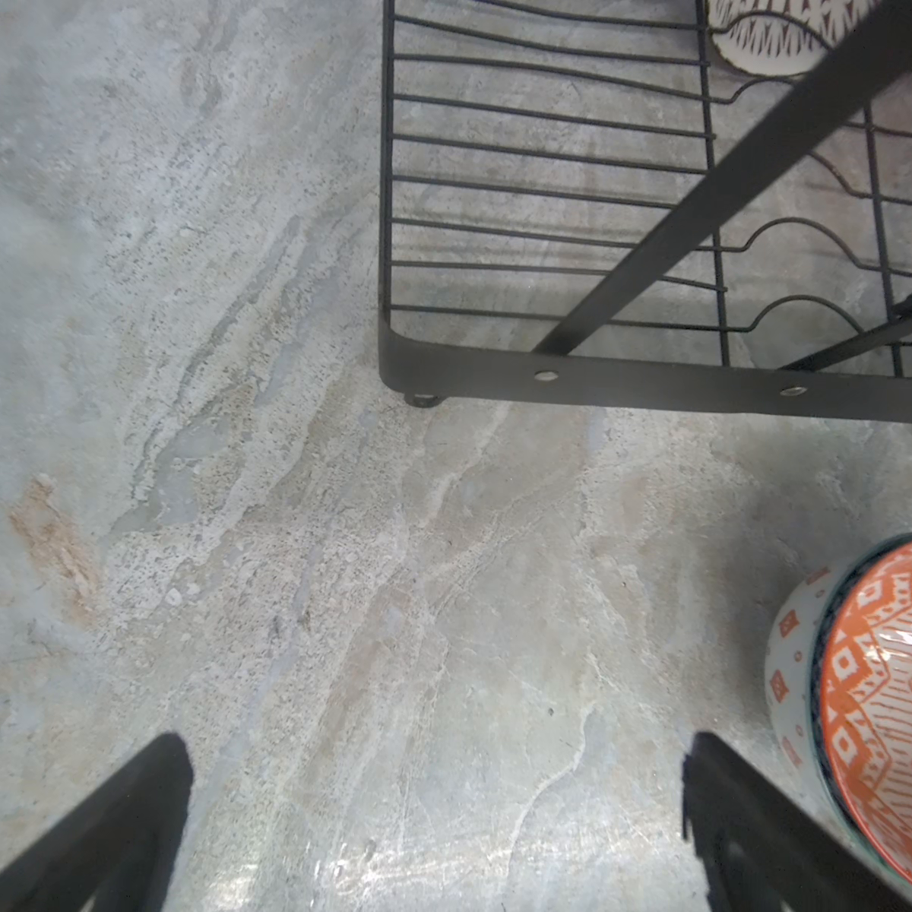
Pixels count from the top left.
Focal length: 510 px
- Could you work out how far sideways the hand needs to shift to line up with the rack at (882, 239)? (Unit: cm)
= 23.5 to the right
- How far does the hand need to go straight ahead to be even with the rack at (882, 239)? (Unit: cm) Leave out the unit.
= 22.8
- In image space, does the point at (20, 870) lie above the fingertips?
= no
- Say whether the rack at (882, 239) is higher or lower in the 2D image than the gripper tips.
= higher
